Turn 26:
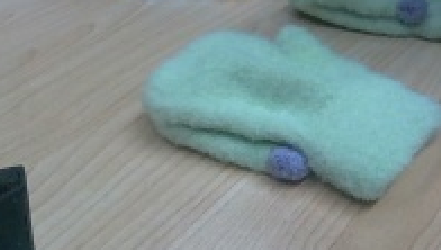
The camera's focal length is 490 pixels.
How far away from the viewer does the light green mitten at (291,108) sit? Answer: About 19.7cm.
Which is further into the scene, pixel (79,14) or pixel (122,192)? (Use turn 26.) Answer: Pixel (79,14).
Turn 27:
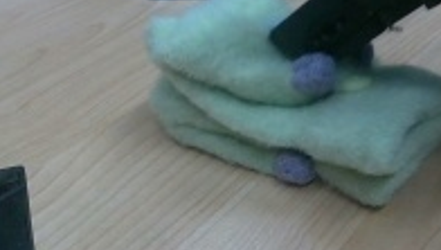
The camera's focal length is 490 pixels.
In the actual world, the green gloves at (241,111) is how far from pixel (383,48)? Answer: About 12.7cm.
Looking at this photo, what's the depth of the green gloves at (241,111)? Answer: About 18.2cm.
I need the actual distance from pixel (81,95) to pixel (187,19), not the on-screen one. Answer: About 8.4cm.
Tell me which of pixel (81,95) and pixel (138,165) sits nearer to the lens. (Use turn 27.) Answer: Pixel (138,165).
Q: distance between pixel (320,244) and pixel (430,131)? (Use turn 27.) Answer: About 5.7cm.
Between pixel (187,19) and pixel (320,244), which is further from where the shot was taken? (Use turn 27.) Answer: Pixel (187,19).
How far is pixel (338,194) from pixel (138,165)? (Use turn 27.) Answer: About 8.1cm.
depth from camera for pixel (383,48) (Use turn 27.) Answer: About 27.3cm.
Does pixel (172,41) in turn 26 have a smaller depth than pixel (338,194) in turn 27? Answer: No.
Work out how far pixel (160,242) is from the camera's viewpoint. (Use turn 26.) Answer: About 16.5cm.
